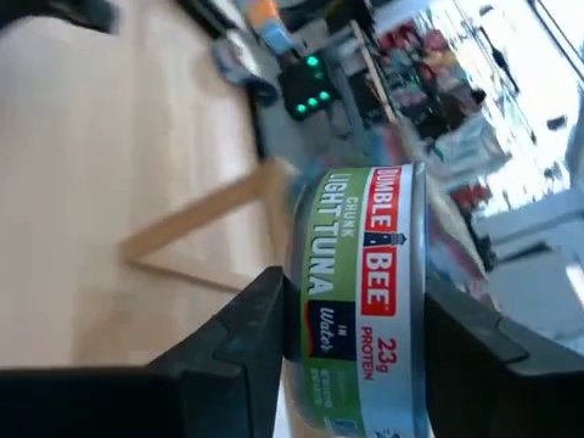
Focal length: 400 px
### What's the as-the-crow-flies distance from the labelled wall seen at [340, 347] to pixel [451, 111]?
A) 3.86 meters B) 5.87 meters
A

### Determine whether the labelled wall seen at [340, 347] or pixel [467, 22] is closer to the camera.
A) pixel [467, 22] B) the labelled wall seen at [340, 347]
B

### depth from camera for pixel [516, 55]
A) 3.69 meters B) 5.65 meters
A

